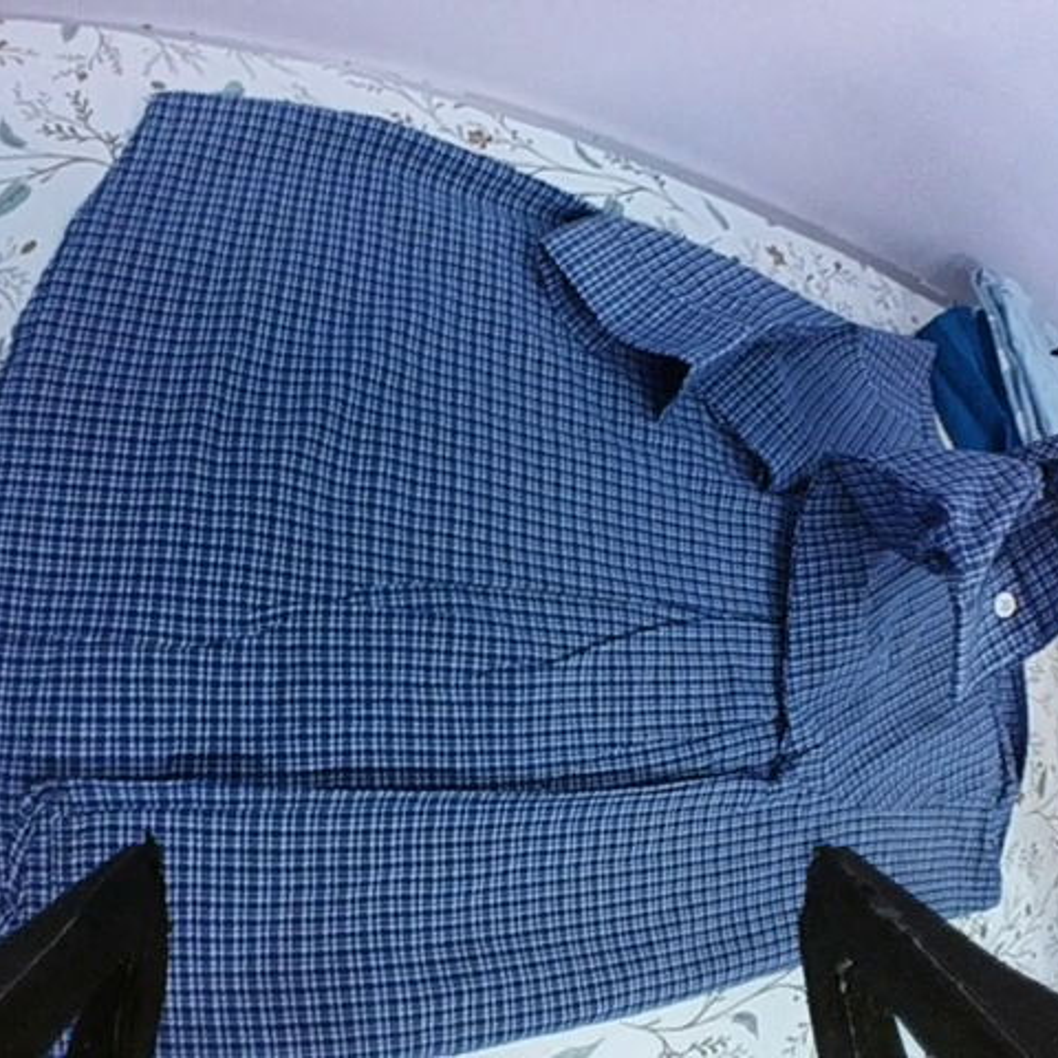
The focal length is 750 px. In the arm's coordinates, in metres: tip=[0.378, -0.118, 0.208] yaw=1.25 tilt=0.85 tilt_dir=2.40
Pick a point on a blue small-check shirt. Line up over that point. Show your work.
Blue small-check shirt: pixel (452, 556)
Going straight down, the gripper lands at: (270, 801)
Error right in the picture ≈ 0.075 m
Error up in the picture ≈ 0.104 m
Picture right, in the arm's axes = (cos(yaw), sin(yaw)) = (cos(1.25), sin(1.25)) = (0.315, 0.949)
Picture up, in the arm's axes = (-sin(yaw), cos(yaw)) = (-0.949, 0.315)
Move = error right × picture right + error up × picture up = 0.075 × (0.315, 0.949) + 0.104 × (-0.949, 0.315) = (-0.075, 0.104) m
New position = tip + move = (0.378, -0.118) + (-0.075, 0.104) = (0.303, -0.014) m
Distance to move = √((-0.075)² + 0.104²) = 0.128 m
Already lined up (within 0.02 m)? 0.128 ≥ 0.02, so no
